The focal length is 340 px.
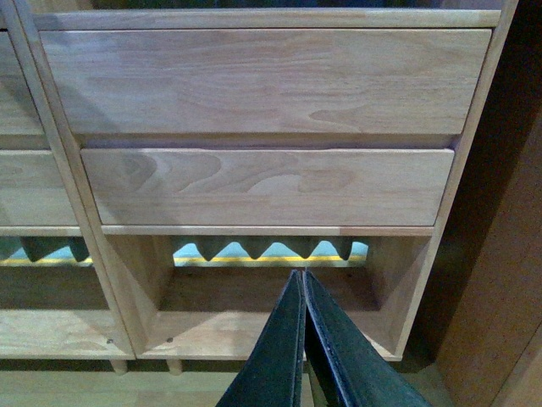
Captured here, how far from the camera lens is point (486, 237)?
617 mm

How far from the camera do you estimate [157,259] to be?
84.6cm

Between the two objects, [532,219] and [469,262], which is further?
[469,262]

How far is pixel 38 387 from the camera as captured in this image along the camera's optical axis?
78.9 cm

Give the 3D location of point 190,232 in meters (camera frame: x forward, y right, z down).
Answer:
(0.561, -0.133, 0.042)

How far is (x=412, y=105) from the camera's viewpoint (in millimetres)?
441

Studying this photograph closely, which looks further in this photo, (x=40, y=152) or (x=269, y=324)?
(x=40, y=152)

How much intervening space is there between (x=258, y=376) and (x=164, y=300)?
890 mm

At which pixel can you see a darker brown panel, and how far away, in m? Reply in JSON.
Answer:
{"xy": [500, 298], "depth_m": 0.590}

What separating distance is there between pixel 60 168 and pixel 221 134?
249 millimetres

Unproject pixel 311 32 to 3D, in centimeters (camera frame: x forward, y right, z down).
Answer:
(39.5, 4.8, -20.6)

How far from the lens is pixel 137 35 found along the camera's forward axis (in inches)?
15.80

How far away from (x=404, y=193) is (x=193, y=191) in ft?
1.060

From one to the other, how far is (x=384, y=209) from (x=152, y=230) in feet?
1.244

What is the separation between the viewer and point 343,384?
0.062 metres

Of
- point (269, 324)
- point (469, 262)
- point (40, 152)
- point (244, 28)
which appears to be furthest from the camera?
point (469, 262)

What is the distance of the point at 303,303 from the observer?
0.280ft

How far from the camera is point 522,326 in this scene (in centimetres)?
54.7
